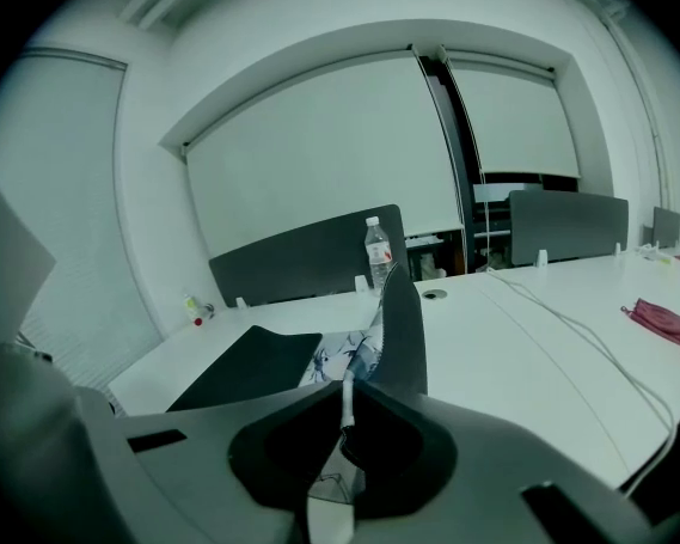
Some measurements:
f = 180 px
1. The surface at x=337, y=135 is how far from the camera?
647 millimeters, roughly.
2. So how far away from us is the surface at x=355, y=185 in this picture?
Somewhere near 685 millimeters.
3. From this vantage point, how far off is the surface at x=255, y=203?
Depth: 788 millimeters.
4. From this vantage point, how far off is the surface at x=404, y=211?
Depth: 673 millimeters.
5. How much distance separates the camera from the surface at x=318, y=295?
656 millimeters or so.
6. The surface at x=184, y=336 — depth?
Approximately 584 millimeters.
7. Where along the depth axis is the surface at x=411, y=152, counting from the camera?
It's 611 millimeters away.
